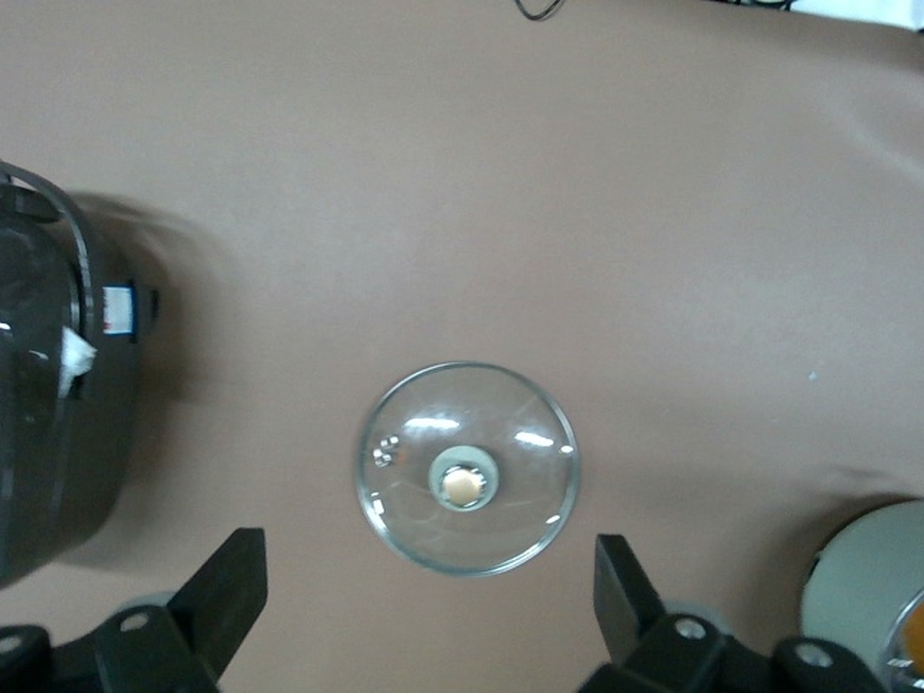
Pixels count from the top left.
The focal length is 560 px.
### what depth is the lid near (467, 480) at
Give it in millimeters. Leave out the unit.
557

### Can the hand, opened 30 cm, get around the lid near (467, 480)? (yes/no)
yes

